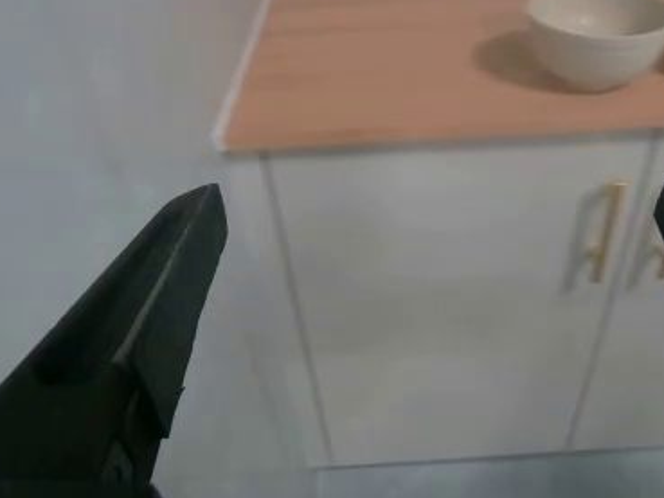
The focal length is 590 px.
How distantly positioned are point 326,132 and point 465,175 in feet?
0.481

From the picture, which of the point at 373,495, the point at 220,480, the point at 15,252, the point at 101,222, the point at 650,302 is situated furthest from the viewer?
the point at 373,495

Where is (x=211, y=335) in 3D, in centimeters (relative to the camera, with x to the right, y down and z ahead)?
(-9.8, 7.2, 51.0)

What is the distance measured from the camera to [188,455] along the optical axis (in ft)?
1.501

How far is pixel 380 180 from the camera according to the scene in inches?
22.79

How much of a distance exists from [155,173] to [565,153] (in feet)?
1.238

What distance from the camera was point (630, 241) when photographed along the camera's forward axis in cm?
63.1

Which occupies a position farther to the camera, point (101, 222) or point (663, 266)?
point (663, 266)

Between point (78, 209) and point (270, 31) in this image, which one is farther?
point (270, 31)

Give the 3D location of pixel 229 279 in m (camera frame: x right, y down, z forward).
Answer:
(-0.092, 0.027, 0.561)

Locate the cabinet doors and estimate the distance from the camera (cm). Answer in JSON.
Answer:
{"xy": [439, 302], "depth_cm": 71.3}

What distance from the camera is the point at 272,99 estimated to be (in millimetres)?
581

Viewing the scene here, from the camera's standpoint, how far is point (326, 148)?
55.3cm

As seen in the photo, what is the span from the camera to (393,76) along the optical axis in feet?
1.997

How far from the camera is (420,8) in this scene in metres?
0.773

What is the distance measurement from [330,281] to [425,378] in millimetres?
249

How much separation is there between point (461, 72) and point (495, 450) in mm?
673

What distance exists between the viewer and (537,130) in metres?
0.518
